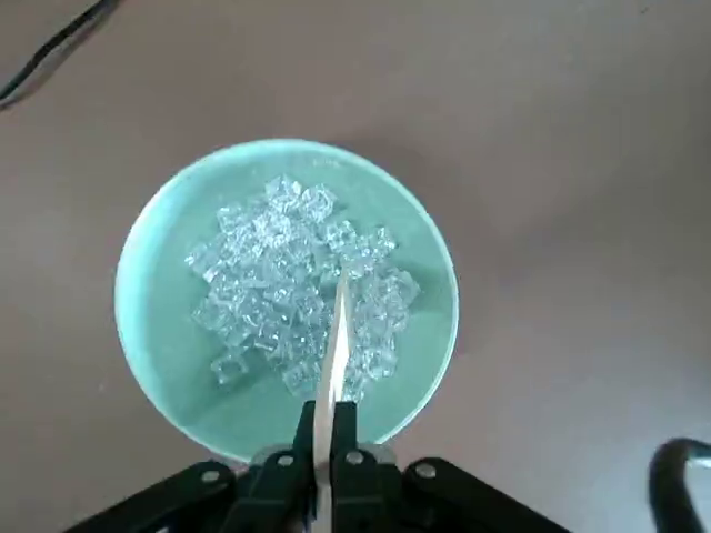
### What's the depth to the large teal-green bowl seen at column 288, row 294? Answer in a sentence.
Along the camera's viewing axis, the large teal-green bowl seen at column 288, row 294 is 30.3 centimetres out.

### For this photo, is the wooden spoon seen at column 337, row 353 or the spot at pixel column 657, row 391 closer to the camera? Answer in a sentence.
Of the two, the wooden spoon seen at column 337, row 353 and the spot at pixel column 657, row 391, the one nearest the camera is the wooden spoon seen at column 337, row 353.

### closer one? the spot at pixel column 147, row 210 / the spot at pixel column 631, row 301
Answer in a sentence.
Between the spot at pixel column 147, row 210 and the spot at pixel column 631, row 301, the one more in the foreground is the spot at pixel column 147, row 210.

